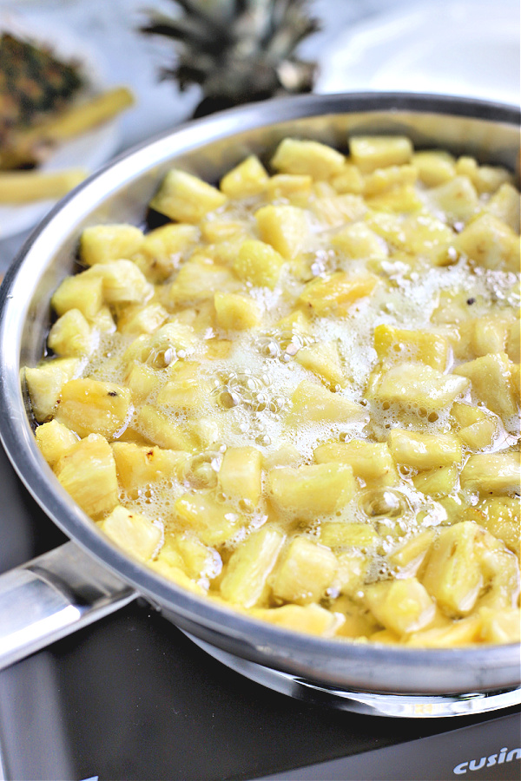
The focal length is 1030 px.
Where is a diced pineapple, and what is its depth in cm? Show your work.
Location: (419, 386)
Endpoints: (377, 384), (466, 389)
Apparent span = sqrt((466 - 377)^2 + (389 - 384)^2) = 89 px
Actual span: about 3.4 cm
Depth = focal length * actual span / apparent span = 1030 * 3.4 / 89 = 39.3 cm
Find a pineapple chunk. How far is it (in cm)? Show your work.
Location: (455, 568)
Endpoints: (451, 615), (459, 522)
Apparent span = sqrt((459 - 451)^2 + (615 - 522)^2) = 93 px
Actual span: about 3.2 cm
Depth = focal length * actual span / apparent span = 1030 * 3.2 / 93 = 35.4 cm
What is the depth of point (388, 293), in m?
0.441
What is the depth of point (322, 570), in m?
0.349
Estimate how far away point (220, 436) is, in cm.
39.2
